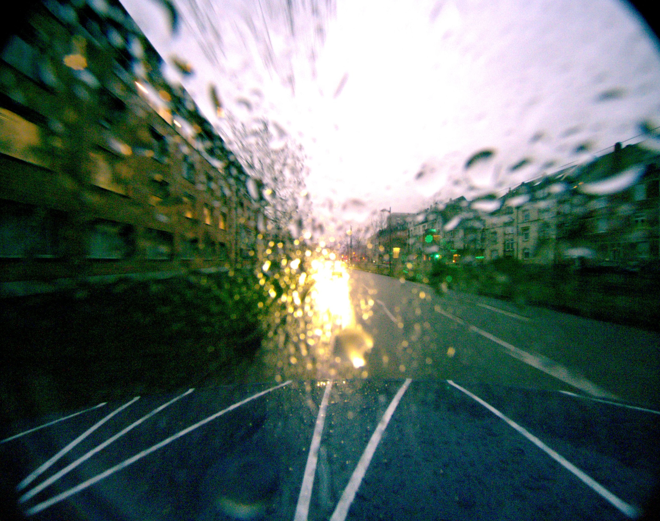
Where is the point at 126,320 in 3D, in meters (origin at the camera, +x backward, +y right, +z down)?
(-5.67, -5.00, 1.42)

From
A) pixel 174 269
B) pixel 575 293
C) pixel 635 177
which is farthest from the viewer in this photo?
pixel 635 177

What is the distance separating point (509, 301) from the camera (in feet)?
25.4

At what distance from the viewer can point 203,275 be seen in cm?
2137

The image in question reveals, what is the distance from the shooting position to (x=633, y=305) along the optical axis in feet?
19.4

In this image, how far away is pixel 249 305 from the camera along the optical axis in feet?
25.6

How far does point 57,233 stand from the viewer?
31.6ft

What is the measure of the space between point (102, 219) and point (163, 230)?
4.65 m

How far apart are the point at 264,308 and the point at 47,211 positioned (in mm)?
9815

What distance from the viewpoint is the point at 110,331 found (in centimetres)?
487

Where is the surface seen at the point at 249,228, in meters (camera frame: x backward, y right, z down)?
(-37.62, -13.32, -5.62)

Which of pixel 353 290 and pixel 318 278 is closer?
pixel 353 290

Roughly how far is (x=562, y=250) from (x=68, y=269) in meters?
55.4

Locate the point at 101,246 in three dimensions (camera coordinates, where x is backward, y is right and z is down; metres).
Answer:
(-12.04, -11.93, -0.87)

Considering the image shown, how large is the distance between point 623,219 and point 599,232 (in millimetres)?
2885

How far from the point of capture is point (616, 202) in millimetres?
30441

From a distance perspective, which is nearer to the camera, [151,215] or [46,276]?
[46,276]

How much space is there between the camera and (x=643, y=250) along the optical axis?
28.2m

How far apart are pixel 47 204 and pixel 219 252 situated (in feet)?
53.7

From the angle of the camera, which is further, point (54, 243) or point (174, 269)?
point (174, 269)

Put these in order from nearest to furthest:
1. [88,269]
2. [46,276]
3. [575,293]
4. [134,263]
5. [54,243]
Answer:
[575,293]
[46,276]
[54,243]
[88,269]
[134,263]

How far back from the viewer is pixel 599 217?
107ft

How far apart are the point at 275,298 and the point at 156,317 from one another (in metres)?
3.93
